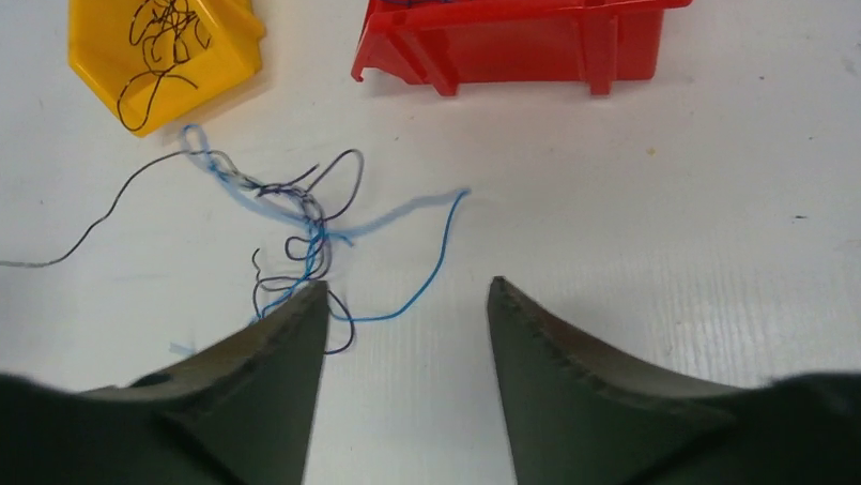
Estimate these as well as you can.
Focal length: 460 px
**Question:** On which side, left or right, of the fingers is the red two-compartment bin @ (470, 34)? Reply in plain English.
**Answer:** For alignment with the red two-compartment bin @ (470, 34), the direction of travel is right.

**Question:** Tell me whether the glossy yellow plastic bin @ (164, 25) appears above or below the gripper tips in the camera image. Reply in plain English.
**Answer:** In the camera image, the glossy yellow plastic bin @ (164, 25) is above the gripper tips.

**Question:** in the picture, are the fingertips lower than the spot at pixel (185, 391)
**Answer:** No.

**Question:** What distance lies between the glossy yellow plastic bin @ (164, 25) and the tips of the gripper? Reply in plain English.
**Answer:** The gap from the gripper tips to the glossy yellow plastic bin @ (164, 25) is around 0.388 m.

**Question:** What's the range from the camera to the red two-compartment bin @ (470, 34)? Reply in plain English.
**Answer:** The camera is separated from the red two-compartment bin @ (470, 34) by 0.227 m.

